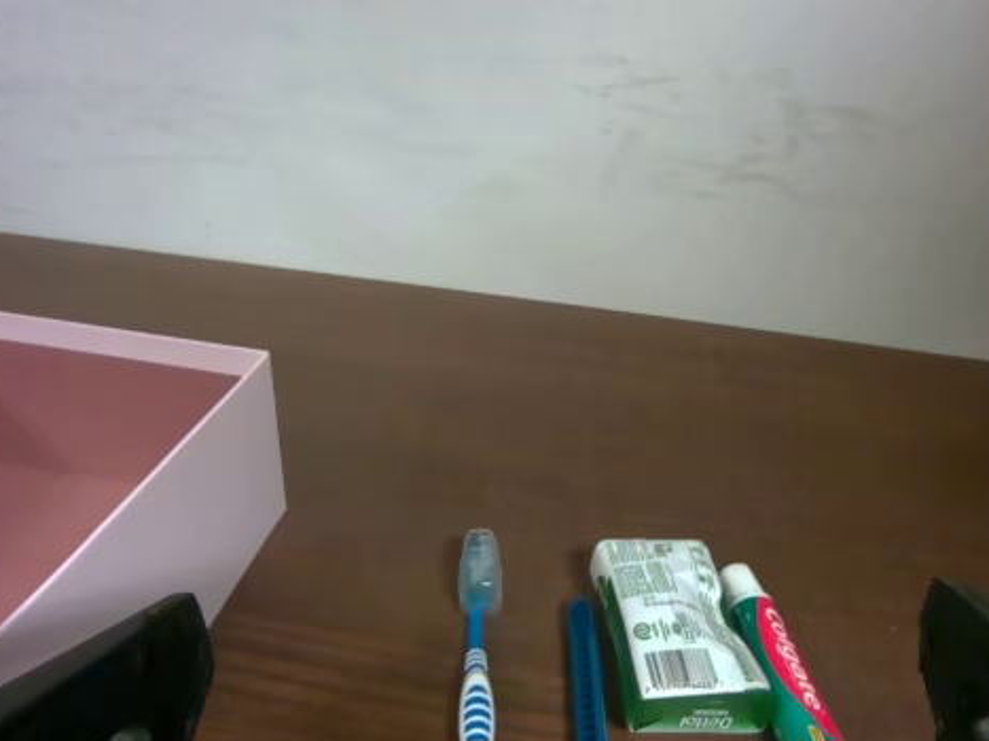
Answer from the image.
### Coming at the toothpaste tube at (801, 720) from the side opposite the gripper: is that from the right or left in the image?
Right.

### If the picture were reflected across its vertical centre line, is the toothpaste tube at (801, 720) then to the right or left of the blue comb at (583, 646)?
Left.

